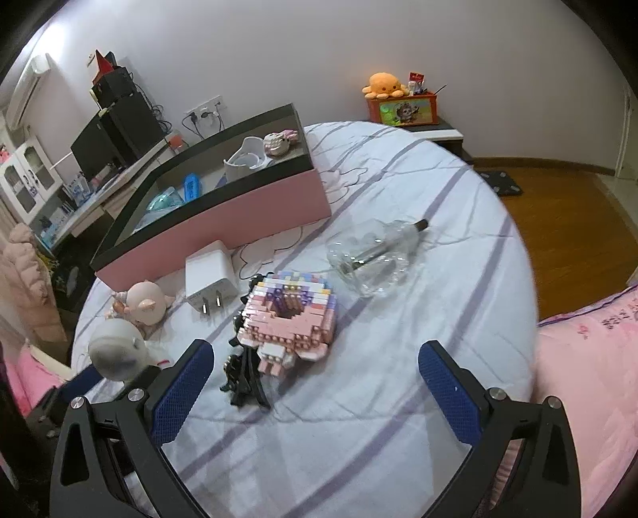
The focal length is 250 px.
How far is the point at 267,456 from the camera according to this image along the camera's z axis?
102 millimetres

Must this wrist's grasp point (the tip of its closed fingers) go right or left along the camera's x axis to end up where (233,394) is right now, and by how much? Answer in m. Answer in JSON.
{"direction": "left", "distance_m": 0.050}

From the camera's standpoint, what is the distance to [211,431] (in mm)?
117

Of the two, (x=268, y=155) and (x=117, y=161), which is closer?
(x=268, y=155)

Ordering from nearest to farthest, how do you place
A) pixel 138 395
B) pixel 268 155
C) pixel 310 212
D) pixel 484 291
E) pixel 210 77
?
pixel 138 395
pixel 484 291
pixel 310 212
pixel 268 155
pixel 210 77

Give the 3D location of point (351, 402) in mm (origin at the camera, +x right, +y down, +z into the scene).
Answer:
(19, 64, 110)

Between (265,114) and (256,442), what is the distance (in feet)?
1.308

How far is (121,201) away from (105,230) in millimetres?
1491

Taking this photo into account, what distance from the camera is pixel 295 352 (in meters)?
0.123

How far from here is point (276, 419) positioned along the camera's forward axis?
0.375 feet

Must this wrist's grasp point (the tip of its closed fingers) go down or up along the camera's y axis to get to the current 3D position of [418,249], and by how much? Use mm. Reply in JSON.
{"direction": "up", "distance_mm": 53}

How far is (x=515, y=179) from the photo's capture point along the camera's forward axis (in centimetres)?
109.0

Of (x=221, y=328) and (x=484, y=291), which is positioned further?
(x=221, y=328)

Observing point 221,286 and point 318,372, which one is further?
point 221,286

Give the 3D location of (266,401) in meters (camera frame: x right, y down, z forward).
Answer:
(-0.026, 0.070, 0.120)

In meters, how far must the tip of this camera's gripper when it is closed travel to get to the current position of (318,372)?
0.017

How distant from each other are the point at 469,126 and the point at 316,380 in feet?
5.312

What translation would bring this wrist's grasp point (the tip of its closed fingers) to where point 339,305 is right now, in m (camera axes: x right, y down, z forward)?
(0.014, -0.017, 0.018)

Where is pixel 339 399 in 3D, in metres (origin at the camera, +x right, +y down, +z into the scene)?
(0.013, 0.064, 0.113)

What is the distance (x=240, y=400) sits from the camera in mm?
123

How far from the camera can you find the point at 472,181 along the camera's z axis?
182 millimetres

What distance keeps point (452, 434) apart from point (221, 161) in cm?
43.7

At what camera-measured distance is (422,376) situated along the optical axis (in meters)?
0.104

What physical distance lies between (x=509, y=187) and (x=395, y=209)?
1.477 meters

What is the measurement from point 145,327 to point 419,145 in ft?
1.130

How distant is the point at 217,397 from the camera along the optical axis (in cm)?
13.1

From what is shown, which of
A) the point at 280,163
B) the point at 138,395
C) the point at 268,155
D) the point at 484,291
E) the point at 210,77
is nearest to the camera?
the point at 138,395
